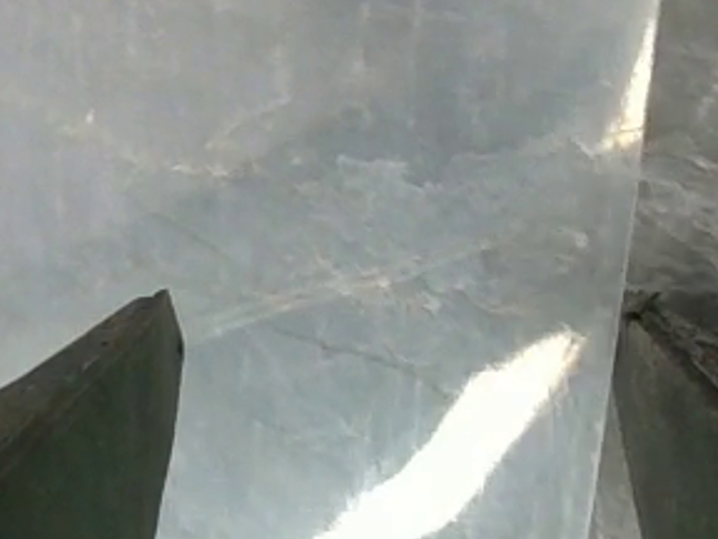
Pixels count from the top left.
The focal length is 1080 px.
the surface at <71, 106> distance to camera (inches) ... 12.2
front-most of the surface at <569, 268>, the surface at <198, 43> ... surface at <569, 268>
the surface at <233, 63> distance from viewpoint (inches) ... 9.3
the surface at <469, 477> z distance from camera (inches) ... 7.3
